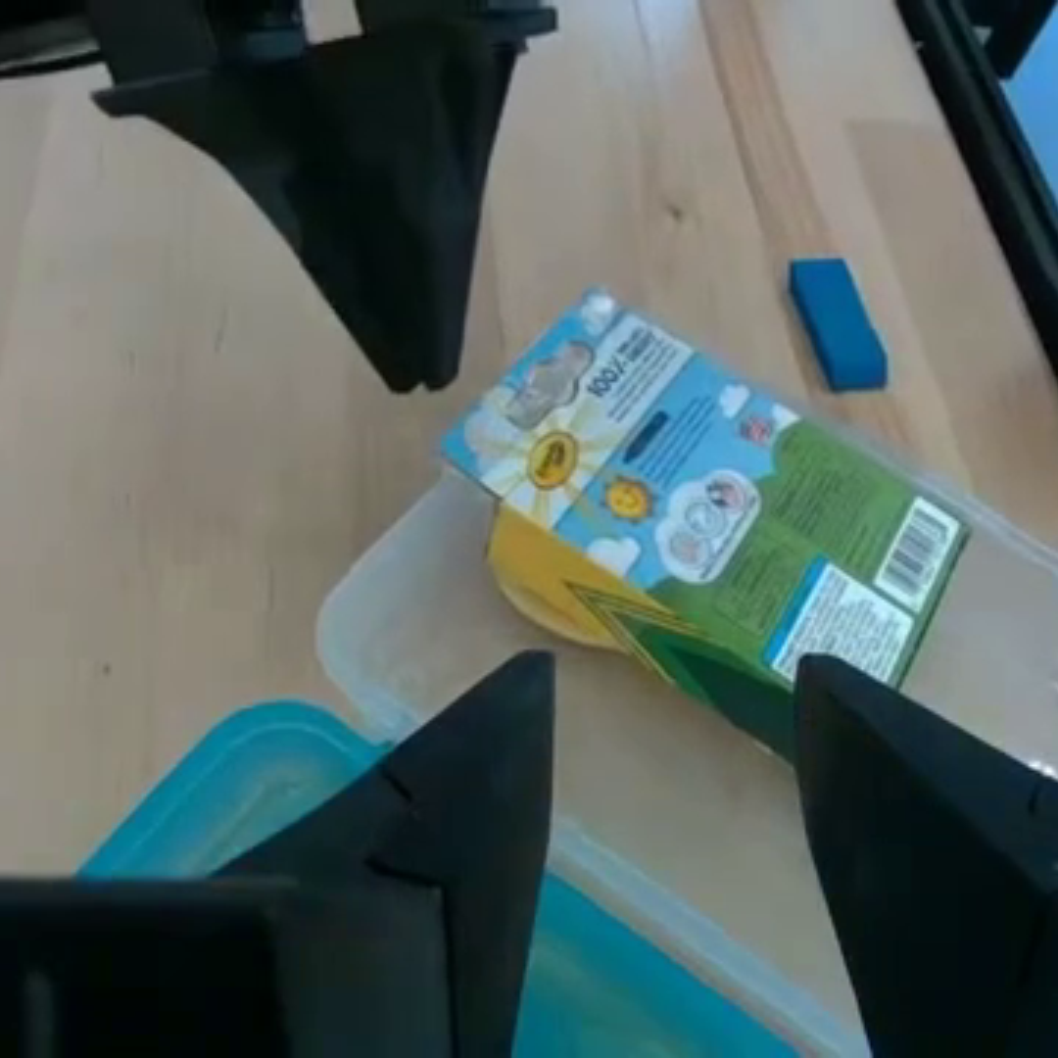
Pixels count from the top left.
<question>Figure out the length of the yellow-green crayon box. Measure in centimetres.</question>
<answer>11.6 centimeters</answer>
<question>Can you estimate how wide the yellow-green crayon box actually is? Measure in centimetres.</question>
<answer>7.6 centimeters</answer>
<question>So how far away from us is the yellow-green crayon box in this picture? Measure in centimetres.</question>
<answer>21.9 centimeters</answer>
